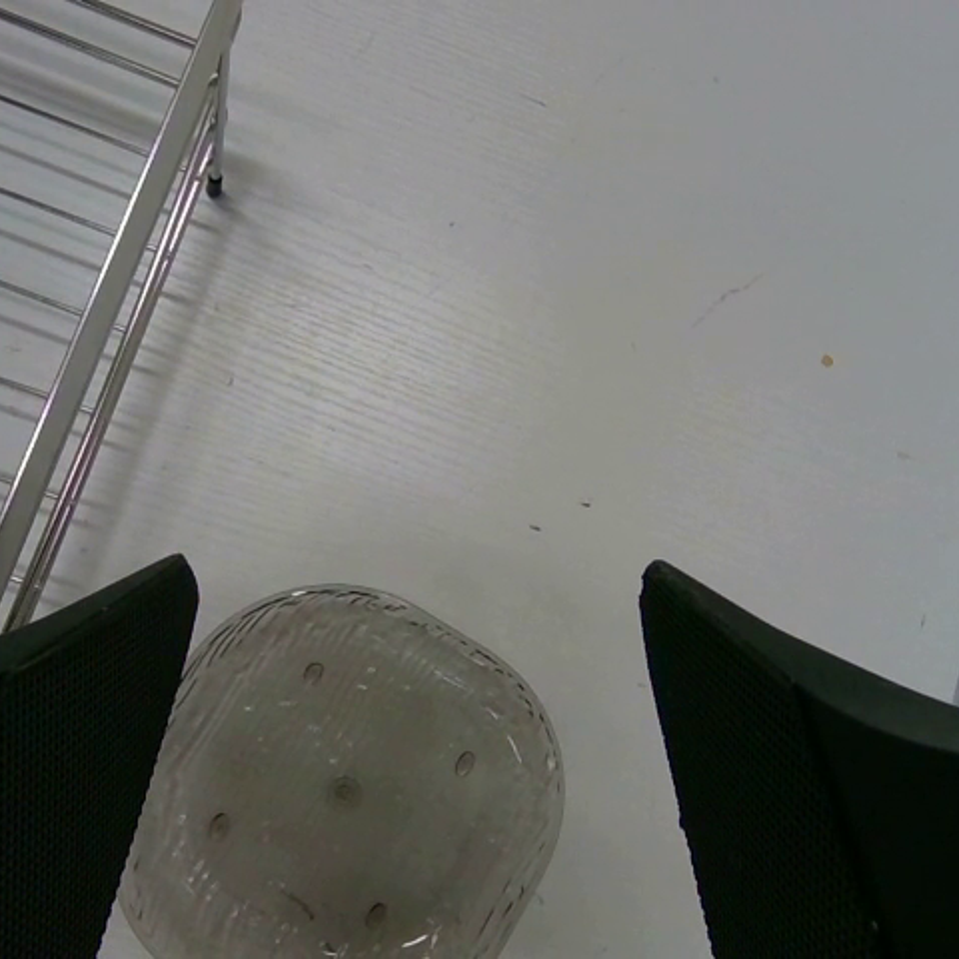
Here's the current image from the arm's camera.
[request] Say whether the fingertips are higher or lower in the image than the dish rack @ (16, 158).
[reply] The fingertips are lower in the image.
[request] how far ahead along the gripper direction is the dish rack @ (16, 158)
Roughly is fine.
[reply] The dish rack is 195 mm ahead.
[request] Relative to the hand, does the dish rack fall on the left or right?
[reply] Left for the dish rack.
